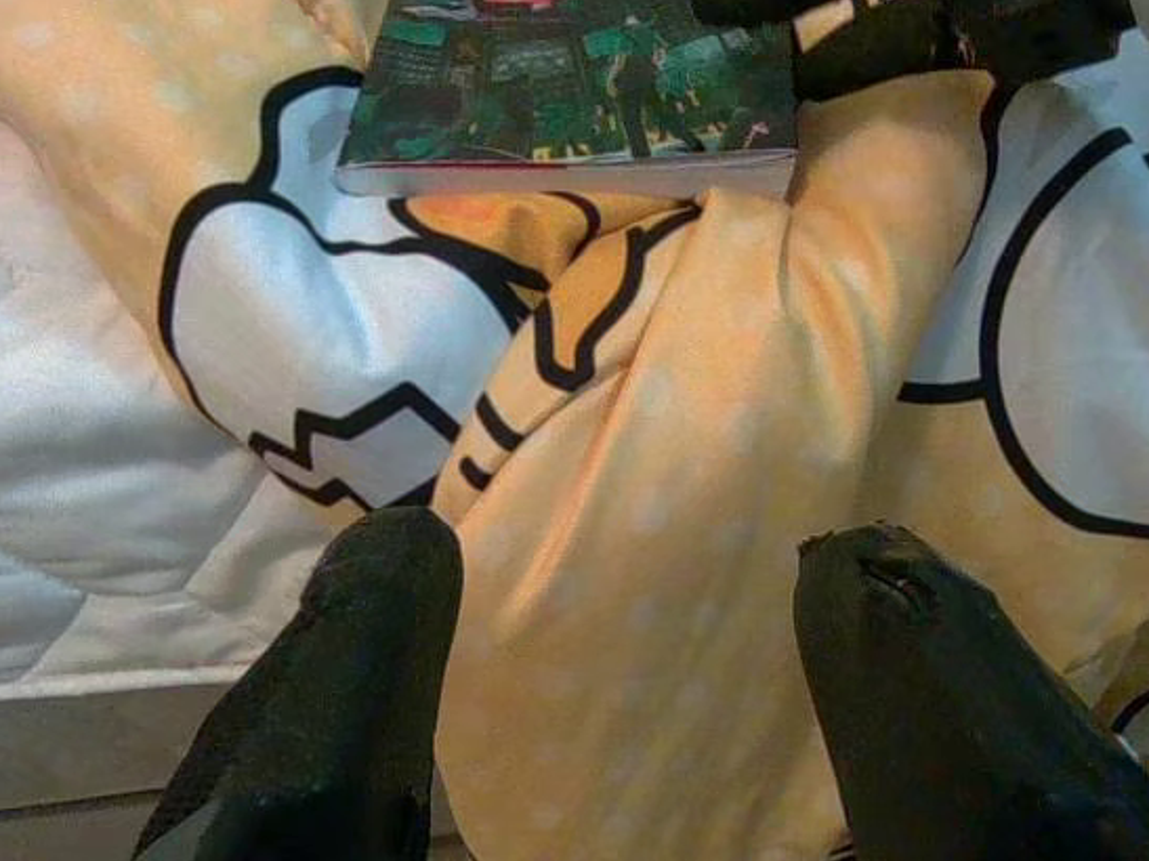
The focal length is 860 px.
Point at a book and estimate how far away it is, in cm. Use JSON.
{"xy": [496, 87], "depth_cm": 27.2}
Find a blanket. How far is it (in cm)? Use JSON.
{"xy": [641, 395], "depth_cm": 21.5}
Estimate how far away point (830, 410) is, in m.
0.222
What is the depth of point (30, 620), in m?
0.308
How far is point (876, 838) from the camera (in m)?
0.083
